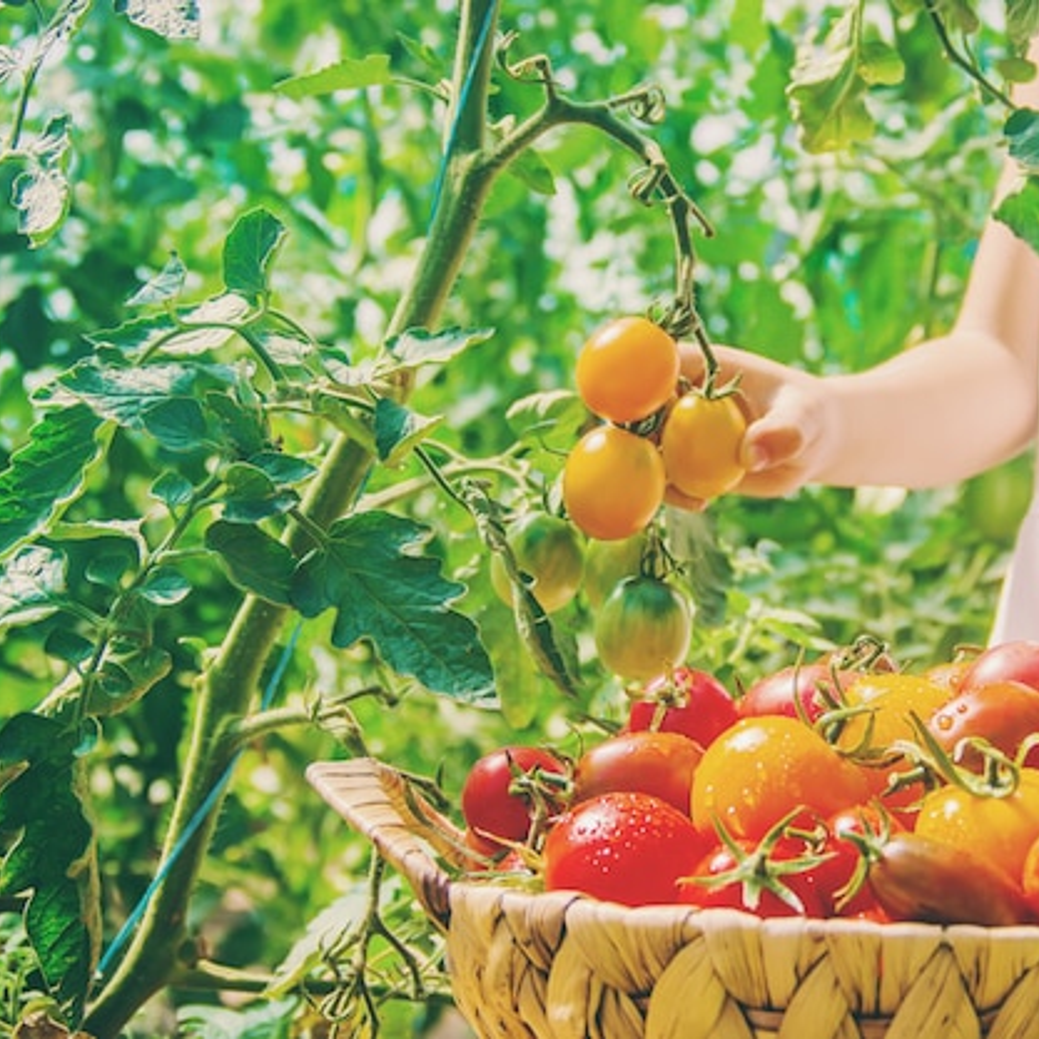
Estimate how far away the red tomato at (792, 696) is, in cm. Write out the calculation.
Endpoints: (740, 700), (823, 706)
Real size ≈ 4.2 cm
Size in pixels = √((823 − 740)² + (706 − 700)²) = 83 px
Focal length ≈ 1870 px
Depth = focal length × real size / size in pixels = 1870 × 4.2 / 83 = 94.6 cm
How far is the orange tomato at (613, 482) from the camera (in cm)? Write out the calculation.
Endpoints: (613, 425), (613, 541)
Real size ≈ 6.3 cm
Size in pixels = 541 − 425 = 116 px
Depth = focal length × real size / size in pixels = 1870 × 6.3 / 116 = 101.6 cm
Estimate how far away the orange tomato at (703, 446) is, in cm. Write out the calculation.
Endpoints: (701, 391), (701, 503)
Real size ≈ 6.4 cm
Size in pixels = 503 − 391 = 112 px
Depth = focal length × real size / size in pixels = 1870 × 6.4 / 112 = 106.9 cm
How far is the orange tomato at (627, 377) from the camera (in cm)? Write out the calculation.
Endpoints: (628, 316), (628, 425)
Real size ≈ 6.0 cm
Size in pixels = 425 − 316 = 109 px
Depth = focal length × real size / size in pixels = 1870 × 6.0 / 109 = 102.9 cm
